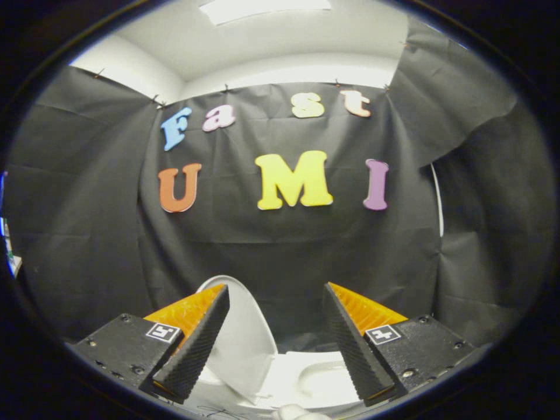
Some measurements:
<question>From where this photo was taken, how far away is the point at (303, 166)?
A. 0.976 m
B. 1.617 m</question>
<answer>A</answer>
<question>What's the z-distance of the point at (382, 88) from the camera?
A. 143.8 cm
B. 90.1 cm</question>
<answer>B</answer>
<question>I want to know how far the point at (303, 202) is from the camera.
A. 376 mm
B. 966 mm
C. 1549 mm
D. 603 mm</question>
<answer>B</answer>
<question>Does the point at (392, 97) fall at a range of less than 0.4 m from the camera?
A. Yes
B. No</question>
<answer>B</answer>
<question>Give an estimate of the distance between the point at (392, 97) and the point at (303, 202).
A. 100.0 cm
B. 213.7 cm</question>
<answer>A</answer>
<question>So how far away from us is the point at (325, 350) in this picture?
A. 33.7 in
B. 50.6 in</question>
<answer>A</answer>
